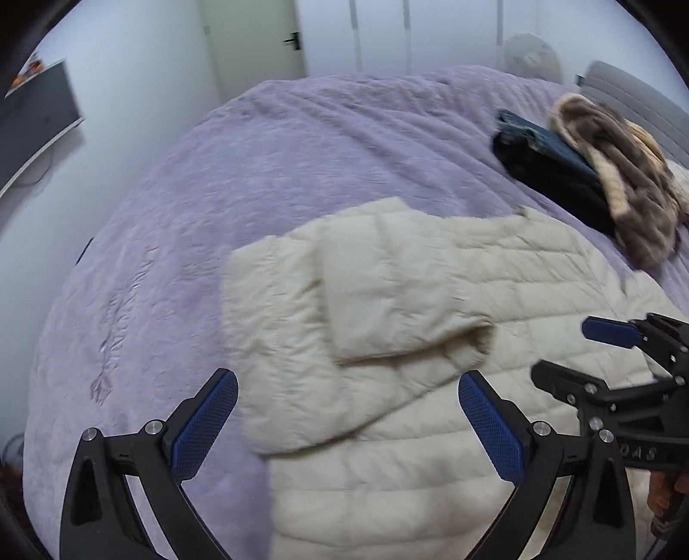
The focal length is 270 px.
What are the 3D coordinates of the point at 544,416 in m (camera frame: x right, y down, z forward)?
(0.163, 0.100, 0.156)

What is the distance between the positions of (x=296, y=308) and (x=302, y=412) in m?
0.083

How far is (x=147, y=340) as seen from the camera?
24.1cm

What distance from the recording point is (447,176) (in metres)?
0.362

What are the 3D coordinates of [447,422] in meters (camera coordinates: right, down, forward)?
(0.071, 0.090, 0.161)

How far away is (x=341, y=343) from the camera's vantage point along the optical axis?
201 mm

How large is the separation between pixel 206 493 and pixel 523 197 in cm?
55.1

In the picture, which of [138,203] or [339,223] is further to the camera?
[138,203]

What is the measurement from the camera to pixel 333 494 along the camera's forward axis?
14.2 centimetres

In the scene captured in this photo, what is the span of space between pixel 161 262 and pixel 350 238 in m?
0.281

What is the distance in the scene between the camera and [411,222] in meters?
0.252

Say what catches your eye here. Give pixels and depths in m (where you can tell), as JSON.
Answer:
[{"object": "lilac bedspread", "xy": [301, 142], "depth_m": 0.500}, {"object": "purple bed", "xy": [258, 172], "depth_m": 0.435}, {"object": "brown-beige fur", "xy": [624, 172]}]

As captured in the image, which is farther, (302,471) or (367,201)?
(367,201)

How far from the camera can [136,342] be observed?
0.786 ft

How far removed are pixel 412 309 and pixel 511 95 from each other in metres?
0.847

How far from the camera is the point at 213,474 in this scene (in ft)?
0.537

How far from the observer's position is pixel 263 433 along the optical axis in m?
0.170

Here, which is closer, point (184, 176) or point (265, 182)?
point (265, 182)
